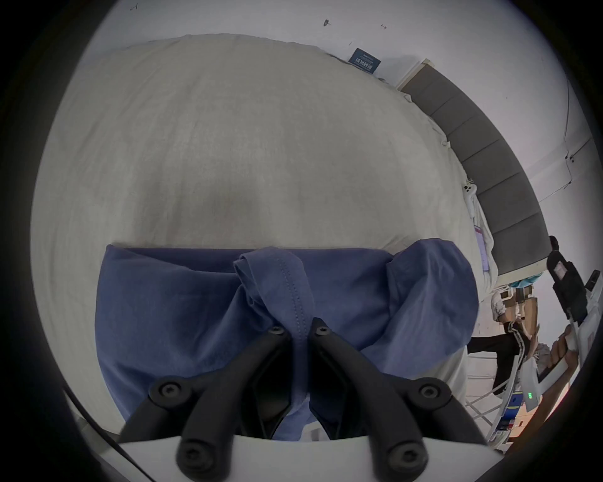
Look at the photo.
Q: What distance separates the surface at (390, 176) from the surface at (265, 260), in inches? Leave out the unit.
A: 10
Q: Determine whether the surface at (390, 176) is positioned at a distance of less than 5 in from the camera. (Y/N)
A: N
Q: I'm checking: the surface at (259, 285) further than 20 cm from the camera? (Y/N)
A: N
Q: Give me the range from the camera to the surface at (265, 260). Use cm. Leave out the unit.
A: 12
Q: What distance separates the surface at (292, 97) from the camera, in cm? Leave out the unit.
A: 23
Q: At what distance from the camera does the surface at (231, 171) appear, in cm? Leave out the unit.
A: 16
